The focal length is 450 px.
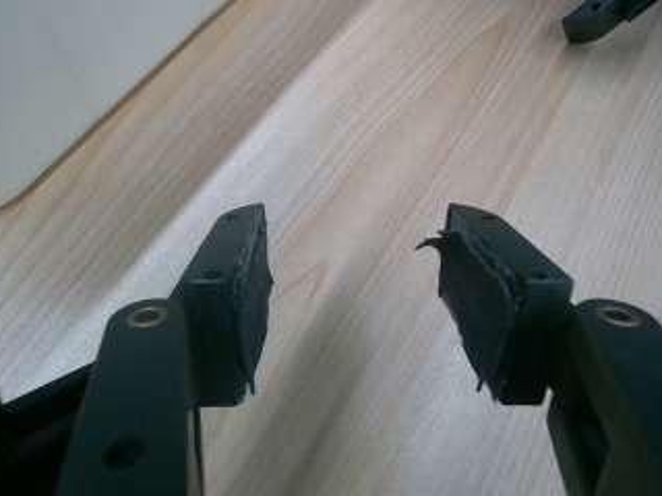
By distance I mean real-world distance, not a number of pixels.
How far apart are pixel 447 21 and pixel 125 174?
0.146 m

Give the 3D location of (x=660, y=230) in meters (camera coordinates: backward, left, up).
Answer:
(-0.166, -0.121, 0.006)

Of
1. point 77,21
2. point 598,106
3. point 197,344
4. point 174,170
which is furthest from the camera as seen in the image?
point 598,106

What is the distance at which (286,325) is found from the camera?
0.442ft

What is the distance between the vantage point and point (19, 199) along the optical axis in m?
0.139

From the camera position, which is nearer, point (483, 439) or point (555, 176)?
point (483, 439)

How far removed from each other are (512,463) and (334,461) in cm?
5.1

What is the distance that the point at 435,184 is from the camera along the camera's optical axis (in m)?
0.161

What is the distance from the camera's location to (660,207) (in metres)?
0.170

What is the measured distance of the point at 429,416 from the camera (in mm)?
130

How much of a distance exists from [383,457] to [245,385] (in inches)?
2.41

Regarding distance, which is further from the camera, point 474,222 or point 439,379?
point 439,379

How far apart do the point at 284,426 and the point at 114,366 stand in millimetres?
73

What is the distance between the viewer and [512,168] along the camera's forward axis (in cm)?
16.7

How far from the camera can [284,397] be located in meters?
0.127

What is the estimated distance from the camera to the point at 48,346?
0.408 feet

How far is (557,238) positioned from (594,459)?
107 mm

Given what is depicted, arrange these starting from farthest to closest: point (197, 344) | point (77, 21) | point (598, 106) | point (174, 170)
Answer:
point (598, 106) > point (174, 170) > point (77, 21) > point (197, 344)

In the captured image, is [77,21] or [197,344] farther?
[77,21]

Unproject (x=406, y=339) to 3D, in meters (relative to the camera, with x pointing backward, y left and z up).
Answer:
(-0.138, -0.023, -0.028)

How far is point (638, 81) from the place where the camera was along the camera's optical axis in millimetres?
193

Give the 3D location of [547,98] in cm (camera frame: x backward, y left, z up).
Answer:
(-18.3, -8.8, 6.1)

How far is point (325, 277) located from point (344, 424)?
4.4 centimetres
